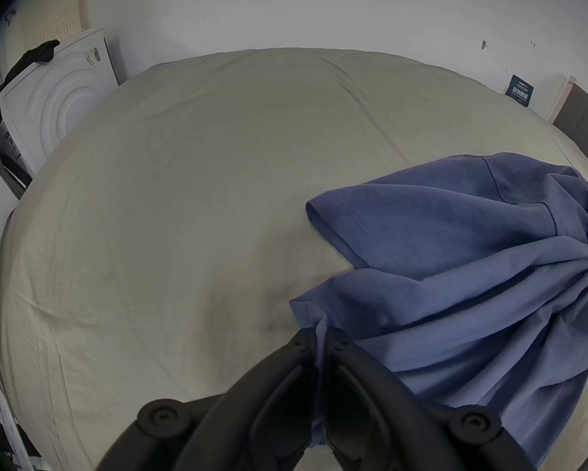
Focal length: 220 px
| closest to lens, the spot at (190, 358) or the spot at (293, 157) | spot at (190, 358) |
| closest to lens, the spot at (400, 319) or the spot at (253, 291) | spot at (400, 319) |
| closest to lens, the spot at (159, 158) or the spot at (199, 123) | spot at (159, 158) |
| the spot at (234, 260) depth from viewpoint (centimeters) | 15 |
